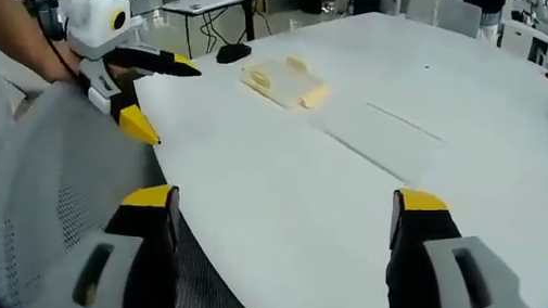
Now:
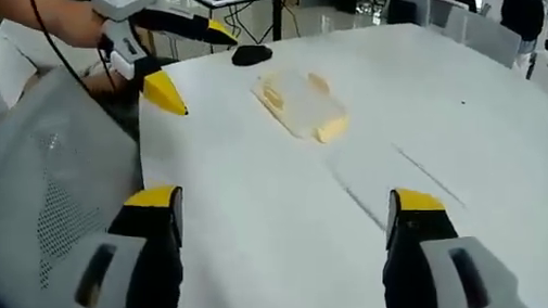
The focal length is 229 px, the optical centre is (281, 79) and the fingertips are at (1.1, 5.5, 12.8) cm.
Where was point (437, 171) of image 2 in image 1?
[417, 121]
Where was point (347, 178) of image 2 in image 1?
[336, 132]
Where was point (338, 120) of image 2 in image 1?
[319, 89]
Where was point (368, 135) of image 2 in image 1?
[347, 98]
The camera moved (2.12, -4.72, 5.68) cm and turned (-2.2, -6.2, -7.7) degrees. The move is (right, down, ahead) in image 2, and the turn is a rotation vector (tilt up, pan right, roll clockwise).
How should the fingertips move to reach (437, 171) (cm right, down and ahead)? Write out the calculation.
In image 1: (417, 121)
Lens distortion: too large to triangulate
Estimated depth ≈ 24.6 cm
Right of the camera ≈ 21.9 cm
Down from the camera ≈ 12.9 cm
From the fingertips = (right, down, depth) − fingertips = (21.9, 12.9, 24.6) − (1.1, 5.5, 12.8) = (20.8, 7.4, 11.8) cm
Would the fingertips close on that exact spot? no
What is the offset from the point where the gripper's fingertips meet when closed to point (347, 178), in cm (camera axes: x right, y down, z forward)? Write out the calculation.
In image 1: (336, 132)
Lens distortion: too large to triangulate
Estimated depth ≈ 25.6 cm
Right of the camera ≈ 8.2 cm
Down from the camera ≈ 12.2 cm
From the fingertips = (right, down, depth) − fingertips = (8.2, 12.2, 25.6) − (1.1, 5.5, 12.8) = (7.1, 6.7, 12.8) cm
Would the fingertips close on that exact spot? no
